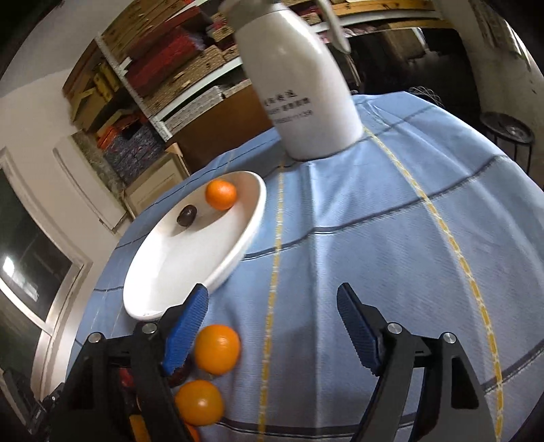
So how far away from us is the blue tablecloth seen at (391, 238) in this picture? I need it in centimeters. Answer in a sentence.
It's 15.2 centimetres away.
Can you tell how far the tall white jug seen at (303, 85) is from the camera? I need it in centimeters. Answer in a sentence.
Its depth is about 22.4 centimetres.
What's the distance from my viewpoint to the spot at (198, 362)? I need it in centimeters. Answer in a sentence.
I'd estimate 12.9 centimetres.
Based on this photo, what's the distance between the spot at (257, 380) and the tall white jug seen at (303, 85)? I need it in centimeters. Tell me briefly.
Approximately 32.0 centimetres.
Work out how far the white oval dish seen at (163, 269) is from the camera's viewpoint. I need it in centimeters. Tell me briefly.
Maybe 28.7 centimetres.
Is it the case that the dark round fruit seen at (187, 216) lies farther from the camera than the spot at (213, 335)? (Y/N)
Y.
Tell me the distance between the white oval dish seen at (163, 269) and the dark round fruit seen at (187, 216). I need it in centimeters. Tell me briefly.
Just about 9.5 centimetres.
